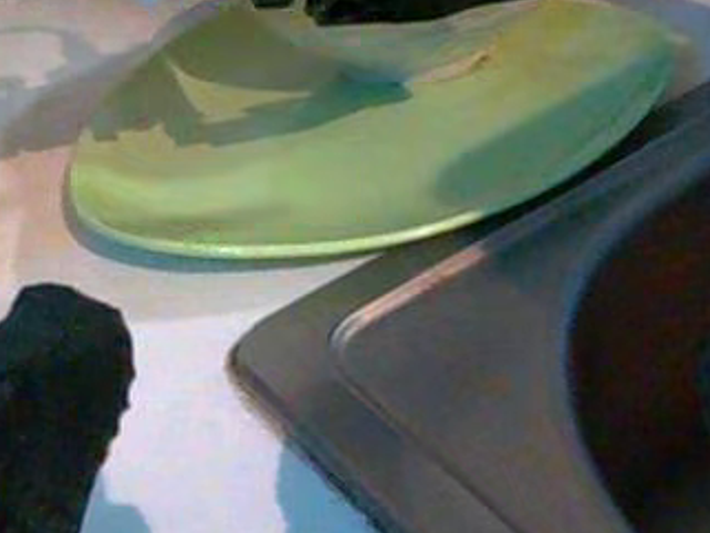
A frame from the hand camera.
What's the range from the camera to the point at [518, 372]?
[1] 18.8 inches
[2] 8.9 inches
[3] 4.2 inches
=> 2
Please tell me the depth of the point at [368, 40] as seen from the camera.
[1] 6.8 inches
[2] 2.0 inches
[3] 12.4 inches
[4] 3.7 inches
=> 3
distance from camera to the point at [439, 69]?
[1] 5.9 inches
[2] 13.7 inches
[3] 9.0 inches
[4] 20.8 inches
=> 2
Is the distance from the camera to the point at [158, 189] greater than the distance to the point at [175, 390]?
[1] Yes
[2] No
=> 1
